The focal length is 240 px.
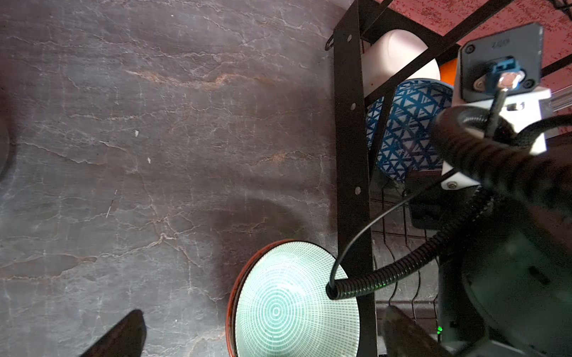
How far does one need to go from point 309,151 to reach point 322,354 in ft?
0.679

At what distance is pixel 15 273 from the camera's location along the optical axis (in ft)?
0.543

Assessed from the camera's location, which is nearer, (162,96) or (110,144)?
(110,144)

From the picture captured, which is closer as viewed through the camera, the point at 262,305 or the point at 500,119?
the point at 500,119

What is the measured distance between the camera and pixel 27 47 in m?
0.207

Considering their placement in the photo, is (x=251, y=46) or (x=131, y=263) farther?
(x=251, y=46)

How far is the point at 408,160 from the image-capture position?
29.5 cm

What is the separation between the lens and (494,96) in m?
0.136

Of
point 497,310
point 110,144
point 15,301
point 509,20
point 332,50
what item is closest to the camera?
point 497,310

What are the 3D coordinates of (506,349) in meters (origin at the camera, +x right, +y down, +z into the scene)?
(0.096, 0.071, 0.113)

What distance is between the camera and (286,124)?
31.2 centimetres

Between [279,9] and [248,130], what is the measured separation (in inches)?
7.70

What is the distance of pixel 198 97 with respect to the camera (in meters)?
0.270

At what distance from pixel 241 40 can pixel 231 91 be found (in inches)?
2.96

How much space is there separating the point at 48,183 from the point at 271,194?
0.209 m

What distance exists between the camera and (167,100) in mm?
253

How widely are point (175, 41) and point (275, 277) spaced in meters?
0.272

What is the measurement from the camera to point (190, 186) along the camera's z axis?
241 mm

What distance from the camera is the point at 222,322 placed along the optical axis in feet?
0.724

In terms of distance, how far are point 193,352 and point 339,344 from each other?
12.9 centimetres

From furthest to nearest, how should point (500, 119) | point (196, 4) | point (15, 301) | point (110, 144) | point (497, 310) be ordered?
point (196, 4)
point (110, 144)
point (15, 301)
point (500, 119)
point (497, 310)

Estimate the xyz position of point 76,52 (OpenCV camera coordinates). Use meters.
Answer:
(-0.211, -0.119, 0.225)

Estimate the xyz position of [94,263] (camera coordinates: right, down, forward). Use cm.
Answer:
(-16.4, 6.9, 18.9)
